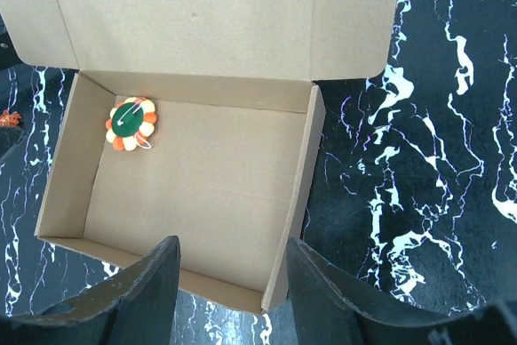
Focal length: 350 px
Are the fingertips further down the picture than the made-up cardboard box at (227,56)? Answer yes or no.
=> Yes.
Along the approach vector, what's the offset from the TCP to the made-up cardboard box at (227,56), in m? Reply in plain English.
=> To be level with the made-up cardboard box at (227,56), the gripper must still advance 0.197m.
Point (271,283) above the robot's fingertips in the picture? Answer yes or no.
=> No.
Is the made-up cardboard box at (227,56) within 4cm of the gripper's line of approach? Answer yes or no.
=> yes
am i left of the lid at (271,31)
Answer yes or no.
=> yes
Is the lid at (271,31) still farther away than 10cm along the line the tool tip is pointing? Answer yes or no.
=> yes
